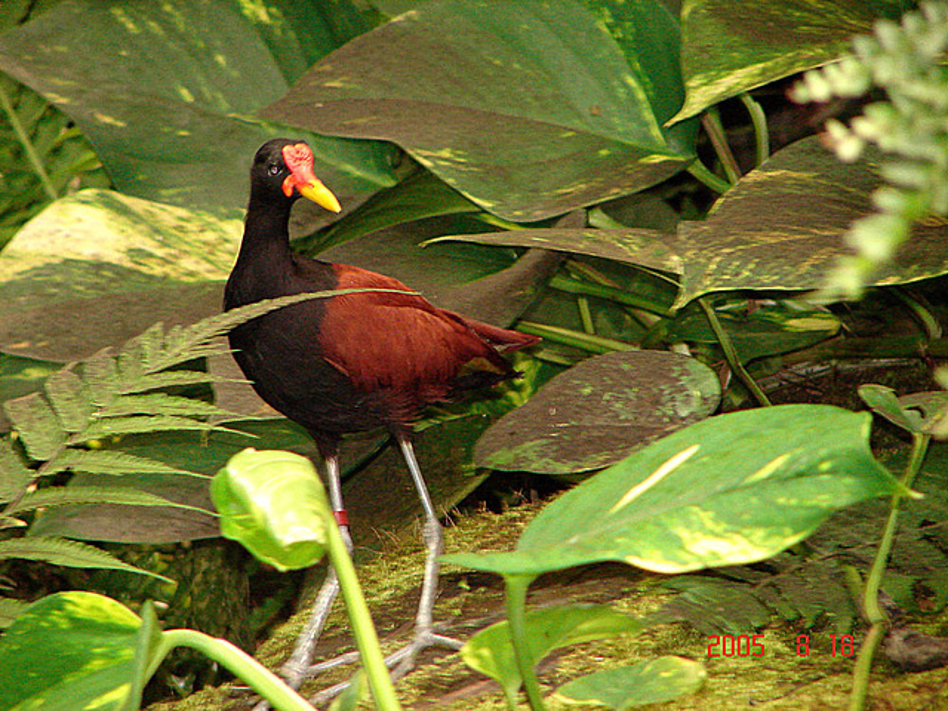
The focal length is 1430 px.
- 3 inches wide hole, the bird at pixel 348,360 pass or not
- no
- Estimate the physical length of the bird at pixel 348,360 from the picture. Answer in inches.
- 9.4 inches
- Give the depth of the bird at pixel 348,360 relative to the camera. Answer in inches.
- 25.0 inches
